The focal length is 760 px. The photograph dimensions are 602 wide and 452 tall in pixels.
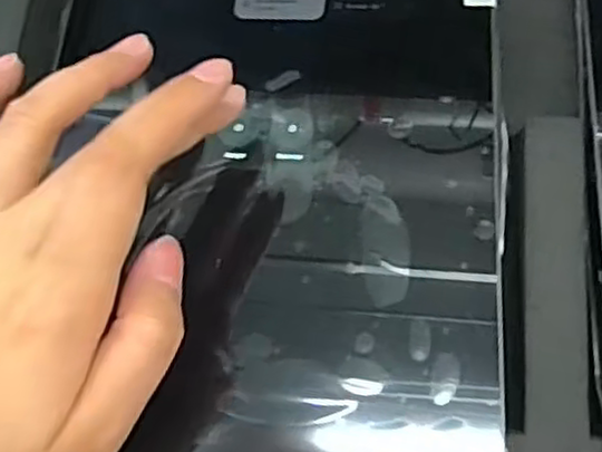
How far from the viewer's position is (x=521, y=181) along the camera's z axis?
256 mm

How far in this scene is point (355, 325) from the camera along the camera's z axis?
0.814 feet

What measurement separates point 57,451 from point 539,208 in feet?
0.530

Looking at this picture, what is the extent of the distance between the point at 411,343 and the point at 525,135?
8.3cm

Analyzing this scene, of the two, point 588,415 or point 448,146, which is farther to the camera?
point 448,146

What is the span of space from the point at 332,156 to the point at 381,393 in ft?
0.270

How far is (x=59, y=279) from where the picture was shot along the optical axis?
19.8cm

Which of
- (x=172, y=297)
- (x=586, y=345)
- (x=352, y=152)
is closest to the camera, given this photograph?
(x=172, y=297)

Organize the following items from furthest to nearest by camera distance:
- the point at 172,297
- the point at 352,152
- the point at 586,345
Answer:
1. the point at 352,152
2. the point at 586,345
3. the point at 172,297

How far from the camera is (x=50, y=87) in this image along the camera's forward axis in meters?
0.223

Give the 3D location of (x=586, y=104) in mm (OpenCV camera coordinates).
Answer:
(104, -44, 263)

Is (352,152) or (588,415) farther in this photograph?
(352,152)

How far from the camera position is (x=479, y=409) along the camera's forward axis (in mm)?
235

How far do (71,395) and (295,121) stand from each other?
121 mm

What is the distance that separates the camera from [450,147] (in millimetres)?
264

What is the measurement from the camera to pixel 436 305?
0.247 m

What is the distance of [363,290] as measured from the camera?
0.824 ft

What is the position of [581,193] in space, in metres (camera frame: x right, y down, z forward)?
(0.096, -0.011, 0.252)

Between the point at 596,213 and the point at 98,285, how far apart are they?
16.0 cm

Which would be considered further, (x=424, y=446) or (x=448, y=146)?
(x=448, y=146)

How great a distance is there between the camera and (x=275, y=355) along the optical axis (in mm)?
250

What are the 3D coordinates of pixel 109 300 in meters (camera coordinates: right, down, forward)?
(-0.049, 0.019, 0.207)

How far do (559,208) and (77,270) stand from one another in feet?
0.505
